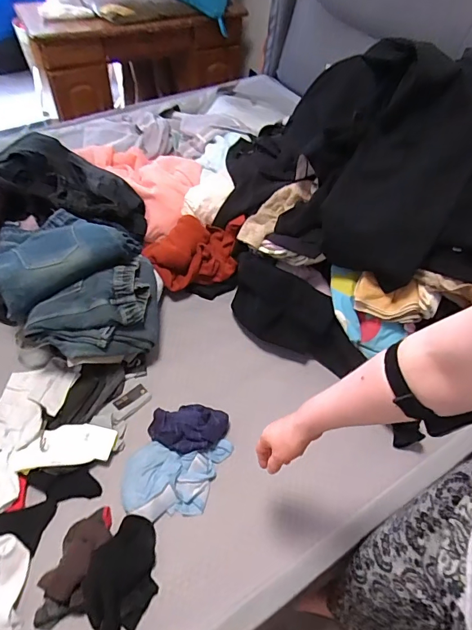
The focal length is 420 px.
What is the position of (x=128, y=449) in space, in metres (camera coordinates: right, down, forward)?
(-0.230, 0.288, 0.896)

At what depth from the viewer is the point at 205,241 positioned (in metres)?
1.16

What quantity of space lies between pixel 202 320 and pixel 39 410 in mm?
452

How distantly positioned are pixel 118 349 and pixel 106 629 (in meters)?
0.51

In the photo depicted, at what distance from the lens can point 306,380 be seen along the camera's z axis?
1.04 metres

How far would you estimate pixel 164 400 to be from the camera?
987 millimetres

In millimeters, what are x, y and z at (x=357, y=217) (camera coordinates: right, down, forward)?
(263, -211, 908)

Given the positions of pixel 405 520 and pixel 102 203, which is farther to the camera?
pixel 102 203

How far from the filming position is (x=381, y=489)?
85.7 centimetres

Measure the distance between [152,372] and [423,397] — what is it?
2.382 ft

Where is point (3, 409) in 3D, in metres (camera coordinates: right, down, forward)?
(-0.514, 0.209, 0.928)

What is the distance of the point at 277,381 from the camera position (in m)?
1.05

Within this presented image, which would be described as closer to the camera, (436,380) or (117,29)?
(436,380)

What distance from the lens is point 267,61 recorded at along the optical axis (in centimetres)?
211.5

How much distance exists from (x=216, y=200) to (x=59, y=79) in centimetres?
136.3

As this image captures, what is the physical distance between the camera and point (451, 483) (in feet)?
1.79

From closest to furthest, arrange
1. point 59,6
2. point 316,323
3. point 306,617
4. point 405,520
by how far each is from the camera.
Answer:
point 405,520, point 316,323, point 306,617, point 59,6

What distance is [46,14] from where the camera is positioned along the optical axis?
192.0 centimetres

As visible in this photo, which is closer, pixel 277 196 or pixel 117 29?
pixel 277 196

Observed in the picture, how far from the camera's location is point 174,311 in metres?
1.14

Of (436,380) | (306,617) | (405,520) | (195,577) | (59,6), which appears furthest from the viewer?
(59,6)

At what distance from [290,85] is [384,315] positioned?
1.73m

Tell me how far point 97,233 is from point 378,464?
2.611 ft
